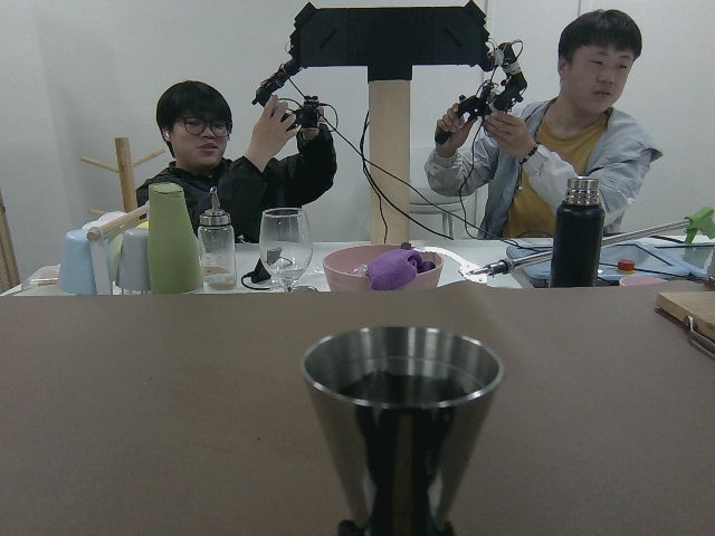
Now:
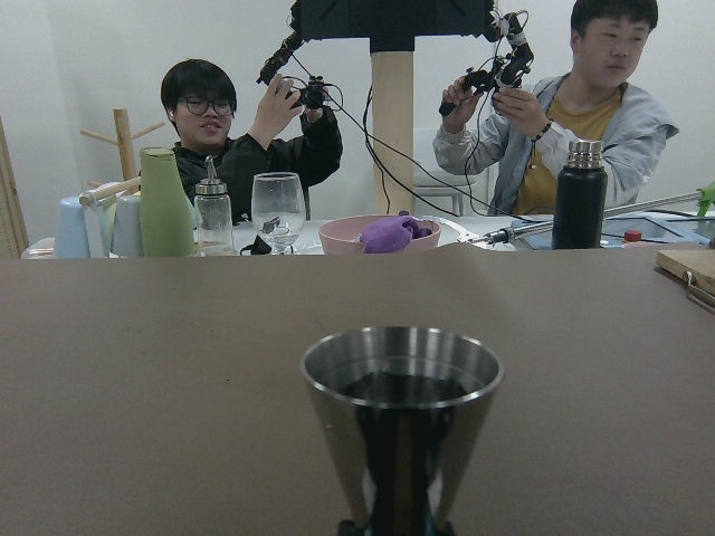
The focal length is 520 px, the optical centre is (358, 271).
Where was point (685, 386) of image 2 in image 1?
[697, 443]
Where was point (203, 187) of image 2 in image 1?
[207, 218]
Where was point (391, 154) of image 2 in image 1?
[389, 180]
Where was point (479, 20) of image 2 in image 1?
[476, 51]
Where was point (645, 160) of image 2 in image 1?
[629, 182]
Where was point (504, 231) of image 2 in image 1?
[503, 263]
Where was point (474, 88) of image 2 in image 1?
[467, 114]
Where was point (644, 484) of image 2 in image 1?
out of view
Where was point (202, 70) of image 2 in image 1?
[200, 92]
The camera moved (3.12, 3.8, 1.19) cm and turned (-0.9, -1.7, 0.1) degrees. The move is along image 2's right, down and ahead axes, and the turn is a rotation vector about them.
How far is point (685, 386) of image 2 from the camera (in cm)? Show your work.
Match in image 1: (697, 443)
Lens distortion: small
With the camera's turn undone = (697, 443) rotated by (0.9, 1.7, -0.1) degrees = (718, 437)
Shift in y = 437 - 386 = 51 px
Pixels from centre = 437 - 271 = 166 px
Depth = (focal length · move down - pixels from centre · move ahead) / shift = (520 · 3.8 - 166 · 1.19) / 51 = (1976 - 197.54) / 51 = 1778.46 / 51 = 34.9 cm
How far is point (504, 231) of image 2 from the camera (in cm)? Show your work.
Match in image 1: (503, 263)
Lens distortion: small
With the camera's turn undone = (503, 263) rotated by (0.9, 1.7, -0.1) degrees = (520, 254)
Shift in y = 254 - 231 = 23 px
Pixels from centre = 254 - 271 = -17 px
Depth = (focal length · move down - pixels from centre · move ahead) / shift = (520 · 3.8 - (-17) · 1.19) / 23 = (1976 - (-20.23)) / 23 = 1996.23 / 23 = 86.8 cm
